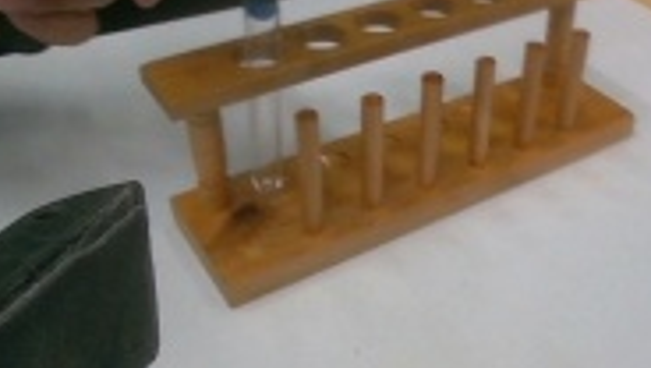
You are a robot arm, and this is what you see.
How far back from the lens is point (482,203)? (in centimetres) 37.5cm.
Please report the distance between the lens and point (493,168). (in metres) 0.373m.
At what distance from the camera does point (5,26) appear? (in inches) 14.1in.
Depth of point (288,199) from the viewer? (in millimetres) 362mm.
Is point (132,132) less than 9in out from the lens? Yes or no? No.
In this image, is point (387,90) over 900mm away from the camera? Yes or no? No.
